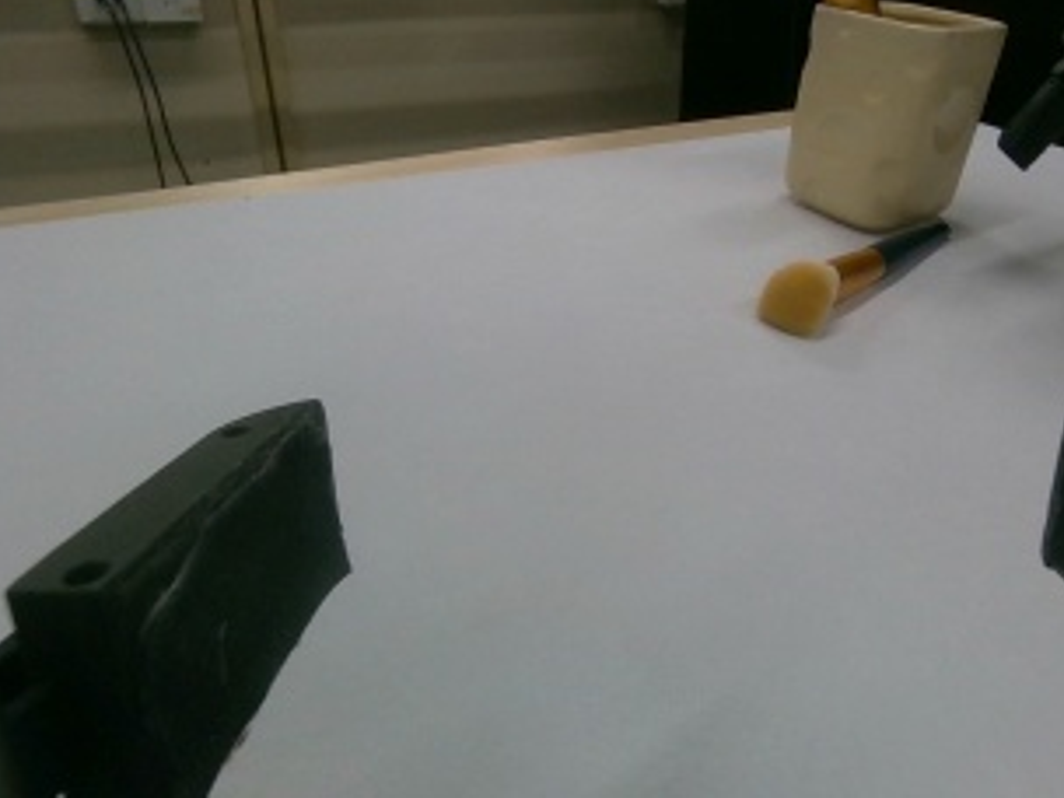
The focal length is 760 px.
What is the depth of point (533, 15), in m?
1.58
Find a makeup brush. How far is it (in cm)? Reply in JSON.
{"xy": [810, 285], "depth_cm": 31.7}
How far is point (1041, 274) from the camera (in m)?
0.40
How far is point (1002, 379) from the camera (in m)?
0.30
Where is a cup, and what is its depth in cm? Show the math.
Position in the image: (897, 71)
Endpoints: (800, 99), (972, 133)
Size in pixels = √((972 - 800)² + (133 - 99)²) = 175 px
Physical size ≈ 9.4 cm
Depth = focal length · physical size / size in pixels = 760 · 9.4 / 175 = 40.8 cm
